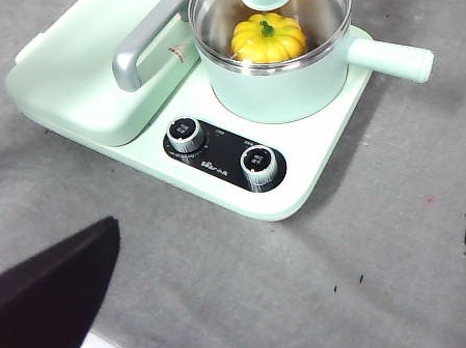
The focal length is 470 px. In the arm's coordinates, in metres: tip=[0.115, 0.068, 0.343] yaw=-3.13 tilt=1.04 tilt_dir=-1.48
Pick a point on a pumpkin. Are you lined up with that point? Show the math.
Pumpkin: at (268, 39)
Where the gripper would land if lowered vertically: below the image
Offset right in the image ≈ -0.054 m
Offset up in the image ≈ 0.309 m
Image right, in the arm's axes = (cos(yaw), sin(yaw)) = (cos(-3.13), sin(-3.13)) = (-1.000, -0.012)
Image up, in the arm's axes = (-sin(yaw), cos(yaw)) = (0.012, -1.000)
Move = offset right × image right + offset up × image up = -0.054 × (-1.000, -0.012) + 0.309 × (0.012, -1.000) = (0.058, -0.308) m
New position = tip + move = (0.115, 0.068) + (0.058, -0.308) = (0.173, -0.240) m
Length of the move = √(0.058² + (-0.308)²) = 0.313 m
Lined up (within 0.02 m)? 0.313 ≥ 0.02, so no
